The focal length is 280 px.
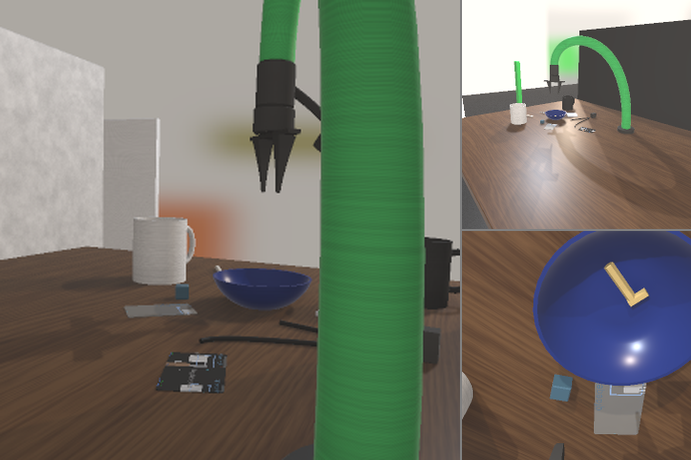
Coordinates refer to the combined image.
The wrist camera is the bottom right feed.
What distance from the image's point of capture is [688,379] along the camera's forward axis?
0.28 metres

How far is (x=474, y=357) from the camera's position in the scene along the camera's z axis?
0.918 feet

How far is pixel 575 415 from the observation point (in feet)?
1.05

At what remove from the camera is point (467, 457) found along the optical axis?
14.85 inches

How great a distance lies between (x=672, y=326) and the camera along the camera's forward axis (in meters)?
0.23

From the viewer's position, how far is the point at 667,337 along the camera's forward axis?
233mm

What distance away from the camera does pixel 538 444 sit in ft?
1.17

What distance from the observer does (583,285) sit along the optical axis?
0.22 metres
